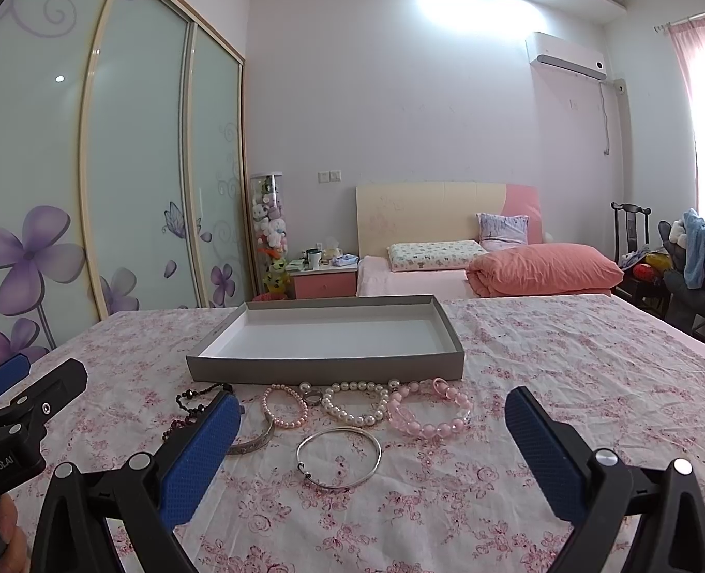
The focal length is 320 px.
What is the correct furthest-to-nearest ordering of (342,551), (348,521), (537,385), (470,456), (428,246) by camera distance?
(428,246) → (537,385) → (470,456) → (348,521) → (342,551)

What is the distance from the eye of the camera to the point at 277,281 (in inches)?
92.32

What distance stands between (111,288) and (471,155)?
2.48 m

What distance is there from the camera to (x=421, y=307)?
1.671 feet

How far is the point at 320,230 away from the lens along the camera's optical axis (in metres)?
2.47

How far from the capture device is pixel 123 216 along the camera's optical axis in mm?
1082

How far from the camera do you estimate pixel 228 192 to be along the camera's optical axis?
2.12 meters

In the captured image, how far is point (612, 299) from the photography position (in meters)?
0.51

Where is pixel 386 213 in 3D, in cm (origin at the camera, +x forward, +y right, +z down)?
(233.8, 24.7, -54.8)

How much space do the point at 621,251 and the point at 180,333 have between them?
2.91 meters

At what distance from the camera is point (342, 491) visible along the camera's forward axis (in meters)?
0.20

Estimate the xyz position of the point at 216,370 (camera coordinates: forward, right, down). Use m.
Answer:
(0.342, -0.160, 0.096)

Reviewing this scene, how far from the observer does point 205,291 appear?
173.8 cm

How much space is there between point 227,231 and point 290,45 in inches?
65.02

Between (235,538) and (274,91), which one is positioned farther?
(274,91)

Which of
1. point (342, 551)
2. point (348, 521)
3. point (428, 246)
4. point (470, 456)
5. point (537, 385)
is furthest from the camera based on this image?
point (428, 246)

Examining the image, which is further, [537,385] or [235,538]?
[537,385]

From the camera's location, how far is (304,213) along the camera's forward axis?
2.44m

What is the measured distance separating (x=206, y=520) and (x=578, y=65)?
3.41 metres

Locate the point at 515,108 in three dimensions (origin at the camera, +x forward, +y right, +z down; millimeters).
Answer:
(2096, 1322, -1500)

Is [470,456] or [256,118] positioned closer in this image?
[470,456]

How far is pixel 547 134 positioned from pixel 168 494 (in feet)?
9.83

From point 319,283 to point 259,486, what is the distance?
6.632 feet
